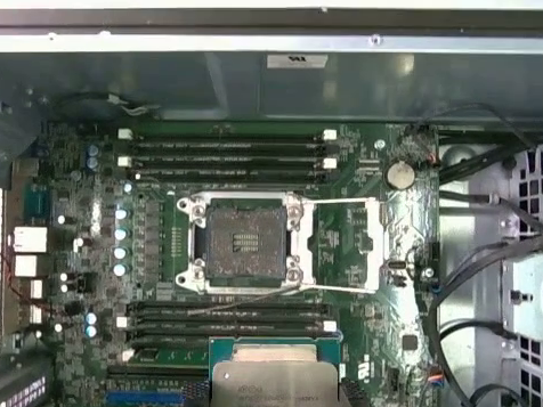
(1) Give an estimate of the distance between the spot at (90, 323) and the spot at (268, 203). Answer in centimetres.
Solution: Looks like 15.7 cm.
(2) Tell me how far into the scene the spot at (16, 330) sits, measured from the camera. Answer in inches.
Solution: 11.9 in.
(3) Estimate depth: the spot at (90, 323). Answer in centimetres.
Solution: Somewhere near 32.0 cm.
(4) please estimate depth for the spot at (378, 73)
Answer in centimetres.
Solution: 23.9 cm from the camera.
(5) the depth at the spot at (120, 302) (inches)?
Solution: That's 12.9 in.
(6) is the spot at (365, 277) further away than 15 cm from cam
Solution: yep
